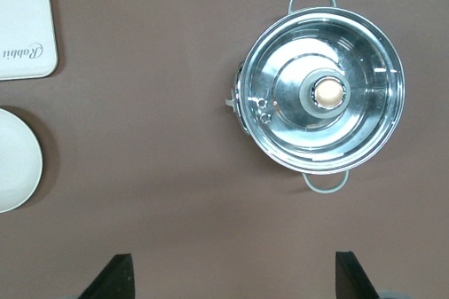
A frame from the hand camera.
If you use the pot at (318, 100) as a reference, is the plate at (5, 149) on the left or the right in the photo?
Left.
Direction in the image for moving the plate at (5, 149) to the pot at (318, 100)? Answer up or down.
Up.
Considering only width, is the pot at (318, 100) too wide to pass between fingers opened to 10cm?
Yes.
